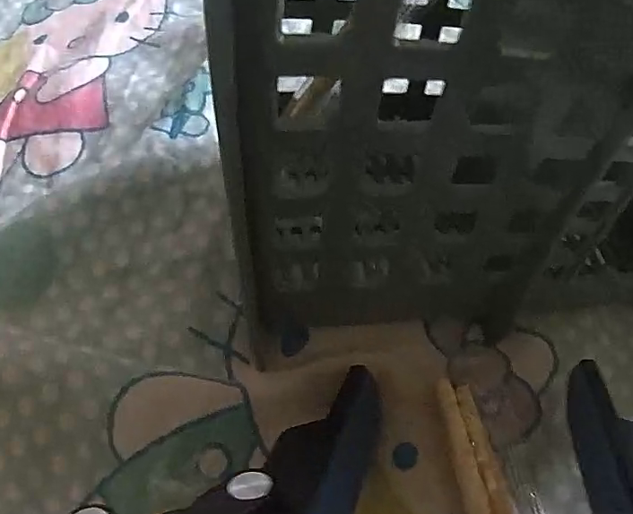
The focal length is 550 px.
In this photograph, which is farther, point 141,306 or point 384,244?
point 141,306

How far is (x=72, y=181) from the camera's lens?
13.8 centimetres

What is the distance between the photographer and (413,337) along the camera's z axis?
12.7 centimetres

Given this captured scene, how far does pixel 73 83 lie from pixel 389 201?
0.132 metres

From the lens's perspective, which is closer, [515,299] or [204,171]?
[515,299]

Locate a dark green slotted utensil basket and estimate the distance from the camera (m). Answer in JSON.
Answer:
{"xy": [481, 104], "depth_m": 0.072}

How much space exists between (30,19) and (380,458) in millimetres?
206

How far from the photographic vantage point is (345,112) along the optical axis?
2.85 inches

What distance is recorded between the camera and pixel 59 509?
0.098 metres

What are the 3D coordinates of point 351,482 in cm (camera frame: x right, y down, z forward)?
(0.5, 4.0, 9.3)

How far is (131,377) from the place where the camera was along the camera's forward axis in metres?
0.116

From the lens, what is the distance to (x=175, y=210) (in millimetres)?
139

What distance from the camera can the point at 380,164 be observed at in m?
0.087

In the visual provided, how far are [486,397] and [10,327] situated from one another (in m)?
0.113

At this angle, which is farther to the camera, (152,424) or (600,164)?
(152,424)

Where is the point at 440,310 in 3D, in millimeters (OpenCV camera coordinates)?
(28, 12, 125)

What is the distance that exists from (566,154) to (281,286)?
2.30 inches

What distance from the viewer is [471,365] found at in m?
0.124
